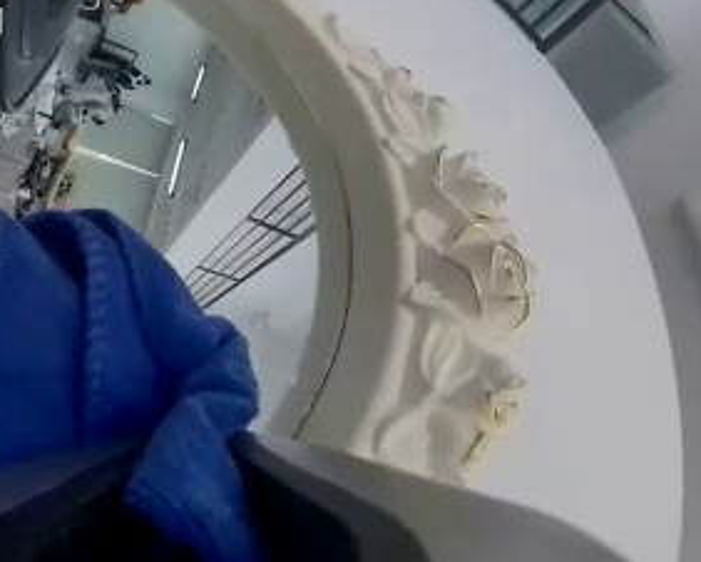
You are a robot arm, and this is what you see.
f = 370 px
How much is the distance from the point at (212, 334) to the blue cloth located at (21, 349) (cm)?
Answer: Roughly 5.3 centimetres in a straight line.
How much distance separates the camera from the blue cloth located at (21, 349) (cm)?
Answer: 6.8 centimetres, roughly.
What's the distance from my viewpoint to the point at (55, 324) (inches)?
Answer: Its depth is about 3.0 inches.
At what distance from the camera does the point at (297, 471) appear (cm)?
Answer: Maybe 8.4 centimetres.
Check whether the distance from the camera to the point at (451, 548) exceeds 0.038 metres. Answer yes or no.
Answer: Yes.
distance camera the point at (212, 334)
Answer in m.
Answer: About 0.102 metres.
